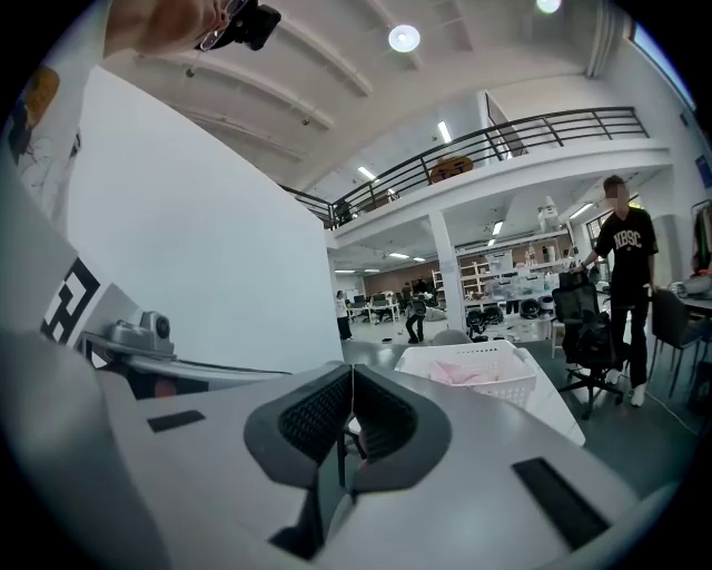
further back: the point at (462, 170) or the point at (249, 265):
the point at (462, 170)
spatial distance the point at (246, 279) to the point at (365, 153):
6.03 meters
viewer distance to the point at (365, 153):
4.99 meters
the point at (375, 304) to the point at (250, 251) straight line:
5.90 meters
